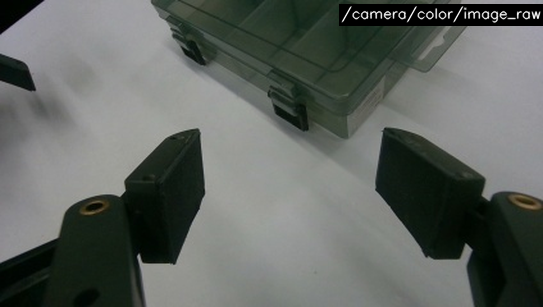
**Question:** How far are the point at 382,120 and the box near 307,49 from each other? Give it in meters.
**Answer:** 0.064

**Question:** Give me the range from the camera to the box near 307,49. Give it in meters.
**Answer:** 0.159

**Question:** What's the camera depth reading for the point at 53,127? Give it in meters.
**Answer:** 0.269

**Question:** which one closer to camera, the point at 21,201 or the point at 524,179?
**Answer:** point at 524,179

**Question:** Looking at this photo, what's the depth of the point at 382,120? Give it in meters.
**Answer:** 0.174

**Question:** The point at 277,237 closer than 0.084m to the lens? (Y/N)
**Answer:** N.

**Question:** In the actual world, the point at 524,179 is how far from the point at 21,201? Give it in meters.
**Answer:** 0.354

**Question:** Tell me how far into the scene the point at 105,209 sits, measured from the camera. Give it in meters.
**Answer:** 0.067

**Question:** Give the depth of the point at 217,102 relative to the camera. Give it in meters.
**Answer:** 0.220

